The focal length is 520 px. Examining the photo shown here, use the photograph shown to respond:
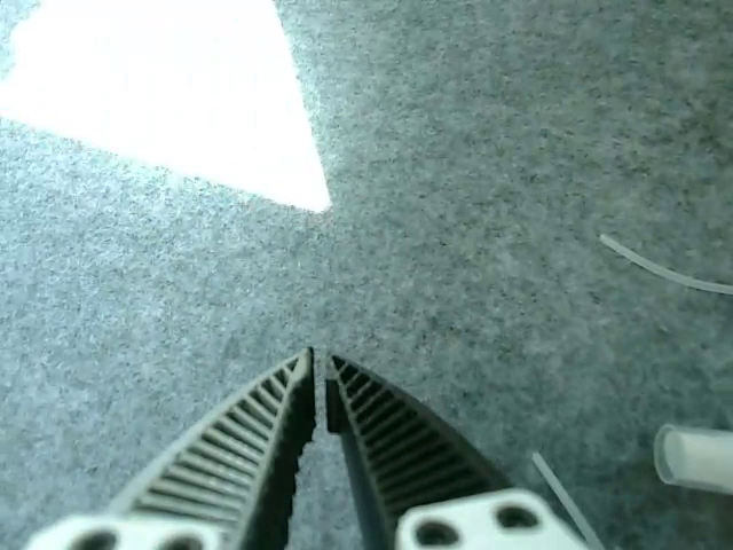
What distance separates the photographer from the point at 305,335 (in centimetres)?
21.2

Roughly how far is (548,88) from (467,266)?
0.093m

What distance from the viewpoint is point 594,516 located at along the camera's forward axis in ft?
0.557

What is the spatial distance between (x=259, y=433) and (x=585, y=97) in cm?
20.6

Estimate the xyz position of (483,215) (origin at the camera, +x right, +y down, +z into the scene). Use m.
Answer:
(0.049, -0.027, 0.216)

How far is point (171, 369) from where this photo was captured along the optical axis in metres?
0.219

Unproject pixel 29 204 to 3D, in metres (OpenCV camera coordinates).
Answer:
(-0.174, -0.039, 0.268)

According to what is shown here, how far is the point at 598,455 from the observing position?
176 mm

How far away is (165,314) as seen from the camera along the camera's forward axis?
22.9 cm

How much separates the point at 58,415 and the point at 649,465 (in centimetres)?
22.9

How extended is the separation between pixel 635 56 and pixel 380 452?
22.4 cm

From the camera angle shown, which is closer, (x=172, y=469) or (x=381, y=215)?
(x=172, y=469)

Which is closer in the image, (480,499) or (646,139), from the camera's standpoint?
(480,499)

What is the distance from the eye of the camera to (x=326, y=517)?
7.32 inches

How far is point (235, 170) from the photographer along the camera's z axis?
0.250 m

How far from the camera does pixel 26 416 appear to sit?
0.221 meters

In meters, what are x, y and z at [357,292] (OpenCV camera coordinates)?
(-0.003, 0.005, 0.215)

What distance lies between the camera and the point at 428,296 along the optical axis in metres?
0.208

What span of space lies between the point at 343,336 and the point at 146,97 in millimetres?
178

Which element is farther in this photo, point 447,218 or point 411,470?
point 447,218

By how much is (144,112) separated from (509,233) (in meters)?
0.200
